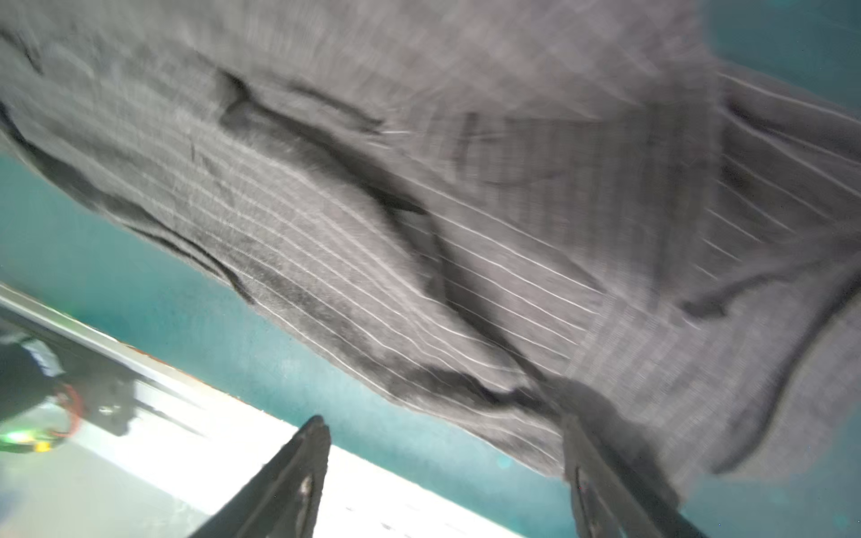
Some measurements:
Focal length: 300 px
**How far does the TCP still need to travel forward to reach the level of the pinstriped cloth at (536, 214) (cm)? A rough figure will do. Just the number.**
11

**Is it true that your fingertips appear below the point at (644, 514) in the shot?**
no

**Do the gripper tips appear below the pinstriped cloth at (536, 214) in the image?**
yes

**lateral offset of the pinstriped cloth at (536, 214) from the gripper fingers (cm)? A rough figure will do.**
6 right

